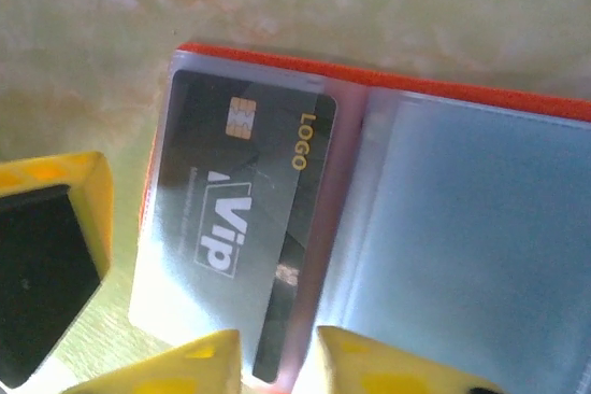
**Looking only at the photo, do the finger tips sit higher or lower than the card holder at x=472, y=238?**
The finger tips are lower in the photo.

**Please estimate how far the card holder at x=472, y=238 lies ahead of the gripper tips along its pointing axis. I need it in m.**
About 0.013 meters, forward only.

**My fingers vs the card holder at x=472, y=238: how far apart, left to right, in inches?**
Probably 1.8 inches to the right.

